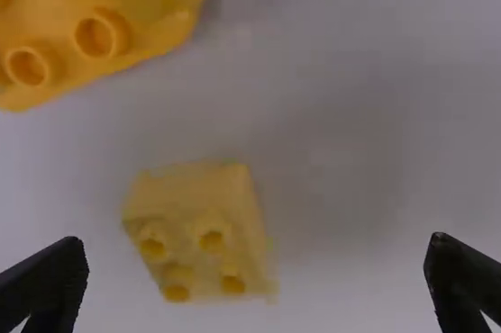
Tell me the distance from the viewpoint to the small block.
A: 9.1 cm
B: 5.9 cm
A

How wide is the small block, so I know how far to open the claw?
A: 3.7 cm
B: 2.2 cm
A

